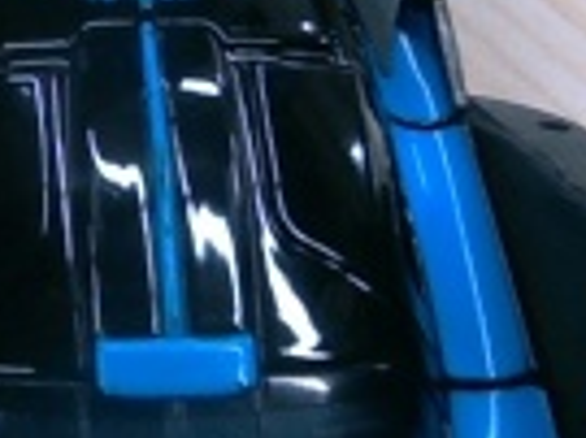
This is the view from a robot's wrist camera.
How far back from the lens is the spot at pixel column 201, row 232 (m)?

0.073 m

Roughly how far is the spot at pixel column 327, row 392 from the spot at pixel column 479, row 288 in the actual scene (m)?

0.015 m

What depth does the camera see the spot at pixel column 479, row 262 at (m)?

0.081 m

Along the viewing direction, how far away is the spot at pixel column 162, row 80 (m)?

0.075 m

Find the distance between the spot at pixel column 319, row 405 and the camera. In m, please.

0.075 m

